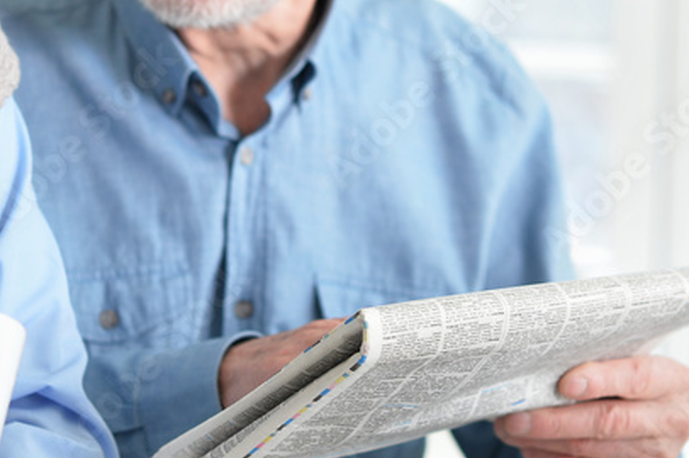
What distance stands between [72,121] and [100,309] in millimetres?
192

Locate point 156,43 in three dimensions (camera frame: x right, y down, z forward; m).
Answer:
(-0.19, -0.19, 1.58)

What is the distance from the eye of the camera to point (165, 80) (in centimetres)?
159

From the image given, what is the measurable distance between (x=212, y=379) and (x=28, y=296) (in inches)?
6.9

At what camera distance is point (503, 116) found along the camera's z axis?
1705 millimetres

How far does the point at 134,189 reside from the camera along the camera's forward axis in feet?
5.14

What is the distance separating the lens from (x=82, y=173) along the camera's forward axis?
157 centimetres

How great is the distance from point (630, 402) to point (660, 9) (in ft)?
6.30

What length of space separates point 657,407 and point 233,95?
0.57 m

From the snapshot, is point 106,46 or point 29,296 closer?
point 29,296

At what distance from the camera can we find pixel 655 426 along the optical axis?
4.33ft

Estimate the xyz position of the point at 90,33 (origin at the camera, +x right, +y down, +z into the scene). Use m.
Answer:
(-0.26, -0.20, 1.62)

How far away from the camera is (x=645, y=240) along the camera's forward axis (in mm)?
3155

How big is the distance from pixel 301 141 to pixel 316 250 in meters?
0.11

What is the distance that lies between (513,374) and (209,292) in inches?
18.4

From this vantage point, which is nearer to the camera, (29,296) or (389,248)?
(29,296)

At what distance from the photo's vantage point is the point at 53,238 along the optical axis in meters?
1.44

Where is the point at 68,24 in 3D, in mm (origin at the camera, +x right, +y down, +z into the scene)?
(-284, -210, 1625)

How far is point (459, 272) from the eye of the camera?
165 centimetres

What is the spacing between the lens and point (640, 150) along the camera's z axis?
3137mm
